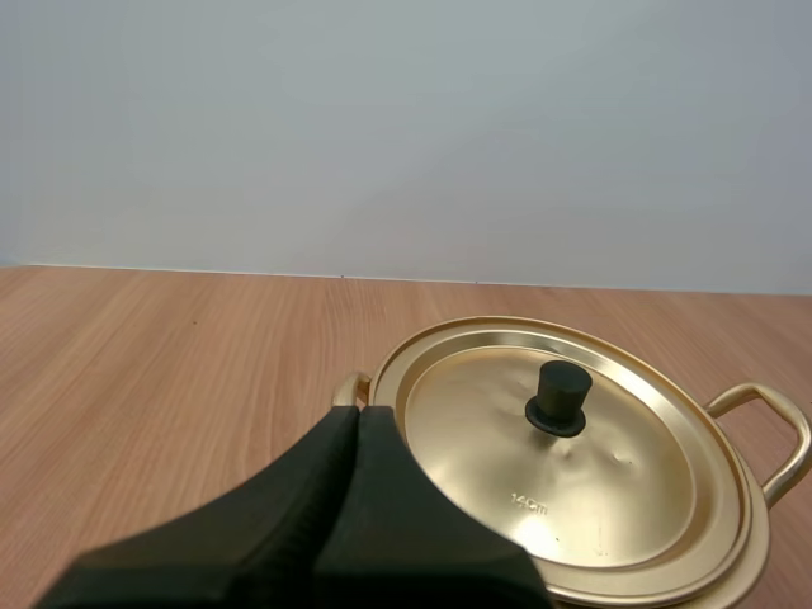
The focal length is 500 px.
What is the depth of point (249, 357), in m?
0.366
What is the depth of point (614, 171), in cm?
46.3
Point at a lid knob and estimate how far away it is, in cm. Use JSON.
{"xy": [553, 411], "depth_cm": 21.2}
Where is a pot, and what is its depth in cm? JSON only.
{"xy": [588, 459], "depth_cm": 20.2}
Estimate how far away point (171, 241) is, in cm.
46.9
